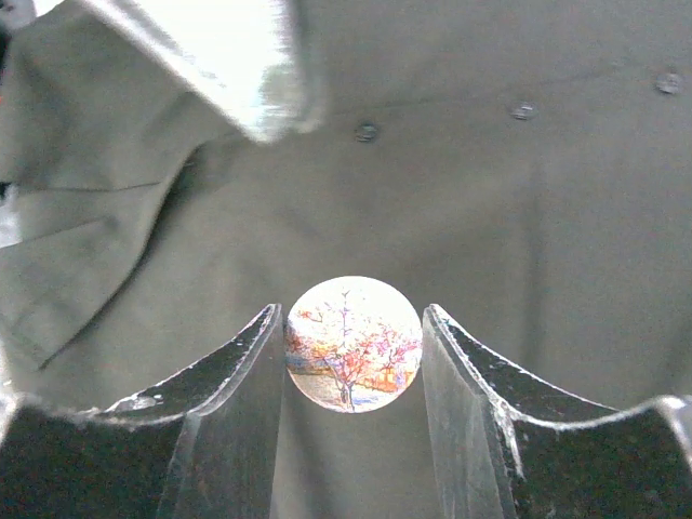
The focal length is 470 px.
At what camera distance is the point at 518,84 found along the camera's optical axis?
0.30 m

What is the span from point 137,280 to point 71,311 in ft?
0.13

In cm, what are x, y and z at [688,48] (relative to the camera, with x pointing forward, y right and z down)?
(29.5, 22.3, -13.8)

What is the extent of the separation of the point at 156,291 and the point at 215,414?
0.803 feet

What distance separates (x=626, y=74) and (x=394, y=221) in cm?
18.0

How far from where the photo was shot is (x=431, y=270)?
0.28 m

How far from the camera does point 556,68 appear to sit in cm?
30.3

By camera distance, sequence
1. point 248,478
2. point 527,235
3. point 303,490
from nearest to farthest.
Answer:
point 248,478
point 303,490
point 527,235

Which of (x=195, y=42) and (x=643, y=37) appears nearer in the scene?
(x=195, y=42)

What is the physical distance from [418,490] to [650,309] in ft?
0.53

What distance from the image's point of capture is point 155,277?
11.78 inches

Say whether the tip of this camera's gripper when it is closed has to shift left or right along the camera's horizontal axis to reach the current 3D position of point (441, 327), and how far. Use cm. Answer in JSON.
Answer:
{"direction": "right", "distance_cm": 2.2}

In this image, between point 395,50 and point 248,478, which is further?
point 395,50

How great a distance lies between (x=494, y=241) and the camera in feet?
0.90

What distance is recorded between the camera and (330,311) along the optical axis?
138 mm

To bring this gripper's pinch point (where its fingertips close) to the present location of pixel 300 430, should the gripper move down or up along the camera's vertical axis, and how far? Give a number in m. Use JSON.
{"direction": "down", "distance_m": 0.078}

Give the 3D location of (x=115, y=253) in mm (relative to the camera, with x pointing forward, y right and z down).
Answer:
(304, -148, -4)

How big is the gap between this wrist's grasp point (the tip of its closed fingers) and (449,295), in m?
0.13

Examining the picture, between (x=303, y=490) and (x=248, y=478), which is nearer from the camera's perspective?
(x=248, y=478)

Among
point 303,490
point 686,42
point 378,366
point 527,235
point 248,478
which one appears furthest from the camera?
point 686,42

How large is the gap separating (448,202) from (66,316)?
0.24 meters

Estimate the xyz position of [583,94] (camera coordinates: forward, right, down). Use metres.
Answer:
(0.295, 0.153, -0.106)

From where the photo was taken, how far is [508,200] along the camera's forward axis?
0.923 feet

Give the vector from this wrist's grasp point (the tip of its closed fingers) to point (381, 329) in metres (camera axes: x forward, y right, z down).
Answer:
(-0.014, 0.007, 0.003)

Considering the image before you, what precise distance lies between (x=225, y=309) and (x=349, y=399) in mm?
165

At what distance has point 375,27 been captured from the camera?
1.085ft

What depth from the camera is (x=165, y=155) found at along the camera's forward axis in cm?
32.4
